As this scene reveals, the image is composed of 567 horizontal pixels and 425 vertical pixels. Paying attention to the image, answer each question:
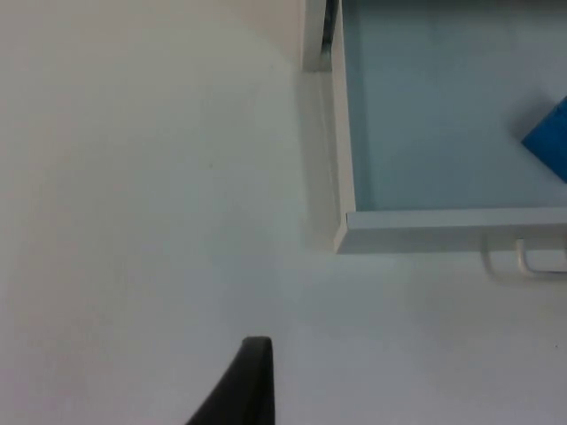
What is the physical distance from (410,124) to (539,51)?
0.13 m

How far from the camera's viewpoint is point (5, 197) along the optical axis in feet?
1.39

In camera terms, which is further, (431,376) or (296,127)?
(296,127)

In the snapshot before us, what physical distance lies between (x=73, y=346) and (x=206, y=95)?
22.8 centimetres

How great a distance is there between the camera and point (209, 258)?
40.8 centimetres

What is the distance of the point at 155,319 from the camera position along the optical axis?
38.8 cm

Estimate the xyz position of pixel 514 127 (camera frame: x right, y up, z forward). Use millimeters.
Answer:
(188, 79, 453)

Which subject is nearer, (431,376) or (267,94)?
(431,376)

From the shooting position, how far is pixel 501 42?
462mm

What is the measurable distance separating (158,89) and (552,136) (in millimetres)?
319

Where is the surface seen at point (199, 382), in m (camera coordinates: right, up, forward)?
(-0.059, -0.109, 0.371)

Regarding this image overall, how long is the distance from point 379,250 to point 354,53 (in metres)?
0.18

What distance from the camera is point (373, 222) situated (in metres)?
0.34

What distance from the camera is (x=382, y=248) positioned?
394mm

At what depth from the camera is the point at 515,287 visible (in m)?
0.40

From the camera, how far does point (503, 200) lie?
42.5 centimetres

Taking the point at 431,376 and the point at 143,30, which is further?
the point at 143,30

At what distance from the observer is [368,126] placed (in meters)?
0.45

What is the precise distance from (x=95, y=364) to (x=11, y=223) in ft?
0.43

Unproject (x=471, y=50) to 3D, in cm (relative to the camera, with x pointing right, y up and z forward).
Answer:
(15.7, 14.6, 46.5)

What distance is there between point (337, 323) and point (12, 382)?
0.735 ft
